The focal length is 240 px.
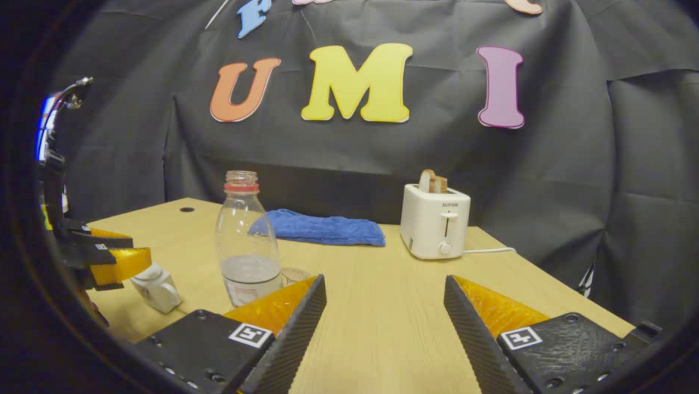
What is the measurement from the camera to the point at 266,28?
694 millimetres

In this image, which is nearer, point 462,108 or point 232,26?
point 462,108

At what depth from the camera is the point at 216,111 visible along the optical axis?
757mm

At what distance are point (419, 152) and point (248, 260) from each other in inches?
20.94

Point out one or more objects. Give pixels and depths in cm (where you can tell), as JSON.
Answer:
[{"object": "teapot", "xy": [156, 288]}, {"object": "bottle", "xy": [245, 247], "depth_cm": 17.7}]

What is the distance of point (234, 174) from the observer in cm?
19.0

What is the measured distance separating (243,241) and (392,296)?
0.850 ft

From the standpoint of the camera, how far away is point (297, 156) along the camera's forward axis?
67.6 cm

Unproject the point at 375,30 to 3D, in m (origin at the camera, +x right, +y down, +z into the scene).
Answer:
(0.056, -0.593, 0.581)

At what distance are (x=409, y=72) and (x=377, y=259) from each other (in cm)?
55.8

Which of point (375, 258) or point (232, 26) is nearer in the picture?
point (375, 258)

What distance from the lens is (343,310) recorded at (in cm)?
30.5

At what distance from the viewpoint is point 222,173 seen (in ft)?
2.524

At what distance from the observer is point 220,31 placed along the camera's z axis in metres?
0.773

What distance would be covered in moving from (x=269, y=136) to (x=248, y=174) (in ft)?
1.834

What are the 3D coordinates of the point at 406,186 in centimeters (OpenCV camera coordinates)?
(14.0, -2.7, 57.8)

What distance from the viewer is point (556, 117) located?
0.437 metres

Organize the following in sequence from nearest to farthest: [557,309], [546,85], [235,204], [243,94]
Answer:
[235,204] < [557,309] < [546,85] < [243,94]
